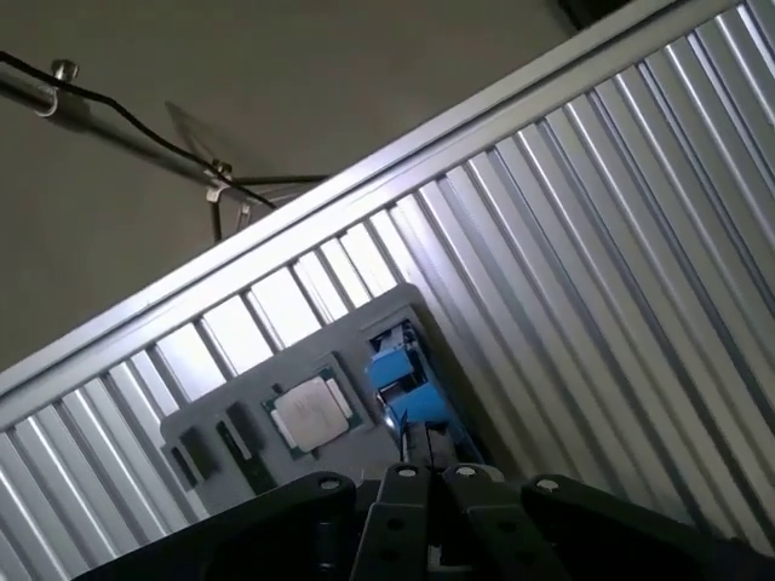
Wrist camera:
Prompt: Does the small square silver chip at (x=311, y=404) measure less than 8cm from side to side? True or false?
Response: True.

